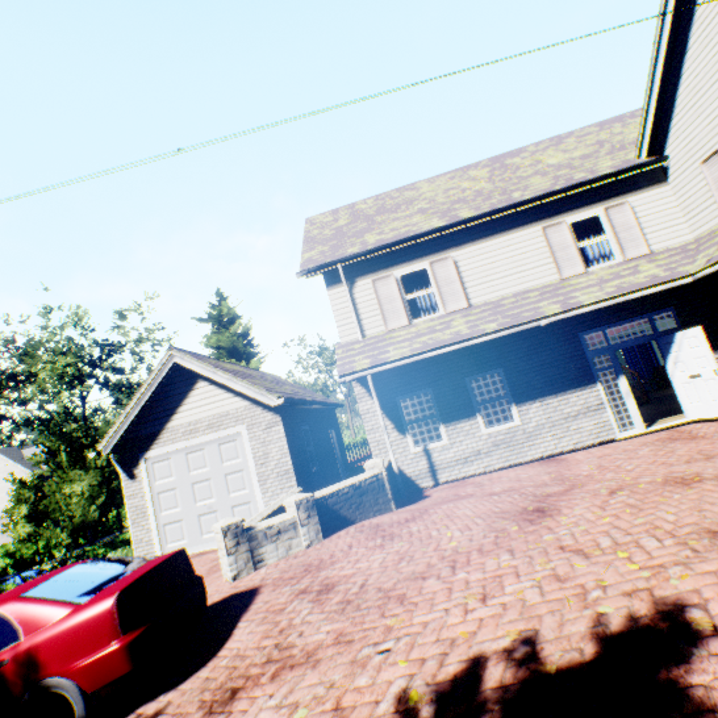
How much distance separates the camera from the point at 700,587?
11.2ft

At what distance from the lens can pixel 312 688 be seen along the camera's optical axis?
3.44m

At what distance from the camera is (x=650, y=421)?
12398 millimetres

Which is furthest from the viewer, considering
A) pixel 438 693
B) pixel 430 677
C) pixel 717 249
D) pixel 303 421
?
pixel 303 421

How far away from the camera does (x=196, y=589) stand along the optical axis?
537cm

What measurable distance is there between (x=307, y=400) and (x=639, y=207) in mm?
11419

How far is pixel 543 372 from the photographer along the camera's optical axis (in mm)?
11712

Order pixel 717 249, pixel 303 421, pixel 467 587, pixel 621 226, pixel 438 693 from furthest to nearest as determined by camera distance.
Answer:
pixel 303 421
pixel 621 226
pixel 717 249
pixel 467 587
pixel 438 693

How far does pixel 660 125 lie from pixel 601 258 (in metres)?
3.70

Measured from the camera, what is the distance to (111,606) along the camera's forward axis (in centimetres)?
422

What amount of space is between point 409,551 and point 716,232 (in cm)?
1094

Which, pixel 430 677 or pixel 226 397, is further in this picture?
pixel 226 397

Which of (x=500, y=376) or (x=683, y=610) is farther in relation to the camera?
(x=500, y=376)

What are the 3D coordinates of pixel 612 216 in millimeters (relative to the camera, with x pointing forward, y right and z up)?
(11898, 7031, 3993)

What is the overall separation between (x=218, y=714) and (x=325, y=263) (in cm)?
1050

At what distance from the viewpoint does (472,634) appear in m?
3.60

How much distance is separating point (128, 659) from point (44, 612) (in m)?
1.07

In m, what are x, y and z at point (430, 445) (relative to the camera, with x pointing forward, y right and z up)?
(11.81, 1.97, -2.37)

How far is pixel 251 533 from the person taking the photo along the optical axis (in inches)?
289

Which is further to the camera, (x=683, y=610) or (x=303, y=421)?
(x=303, y=421)

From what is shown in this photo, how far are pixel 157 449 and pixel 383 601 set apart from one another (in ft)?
33.5

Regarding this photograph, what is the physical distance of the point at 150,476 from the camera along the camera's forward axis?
41.4ft

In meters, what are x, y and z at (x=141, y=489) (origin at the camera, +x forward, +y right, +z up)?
(12.54, -6.57, -3.92)
